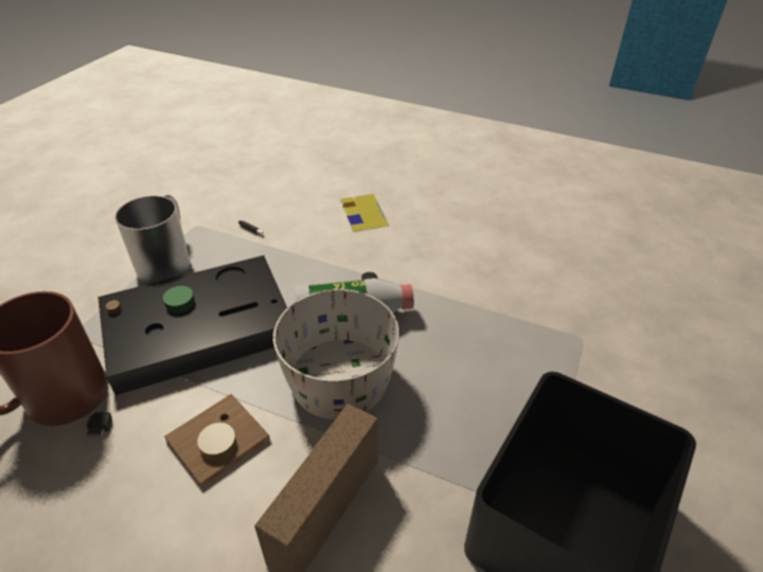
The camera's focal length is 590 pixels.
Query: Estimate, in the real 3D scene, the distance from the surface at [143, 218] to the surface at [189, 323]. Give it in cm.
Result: 18.6
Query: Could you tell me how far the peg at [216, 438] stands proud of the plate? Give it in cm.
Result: 1.1
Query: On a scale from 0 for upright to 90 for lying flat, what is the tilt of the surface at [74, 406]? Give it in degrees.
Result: 0
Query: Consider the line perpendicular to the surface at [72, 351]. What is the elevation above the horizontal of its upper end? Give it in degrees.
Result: 0
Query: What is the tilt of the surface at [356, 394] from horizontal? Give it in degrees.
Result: 83
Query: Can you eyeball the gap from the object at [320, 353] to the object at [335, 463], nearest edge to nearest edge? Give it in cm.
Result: 2.3
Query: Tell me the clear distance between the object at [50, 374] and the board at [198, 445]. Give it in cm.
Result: 9.1
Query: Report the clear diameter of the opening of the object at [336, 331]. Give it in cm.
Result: 12.1
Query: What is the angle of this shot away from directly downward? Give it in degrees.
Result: 48
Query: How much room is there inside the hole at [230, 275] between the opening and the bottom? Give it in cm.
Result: 0.5
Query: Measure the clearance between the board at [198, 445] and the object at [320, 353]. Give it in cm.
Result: 4.4
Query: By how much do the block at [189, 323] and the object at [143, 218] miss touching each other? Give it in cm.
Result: 2.7
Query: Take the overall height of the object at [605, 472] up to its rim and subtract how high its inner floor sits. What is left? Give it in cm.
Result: 8.7
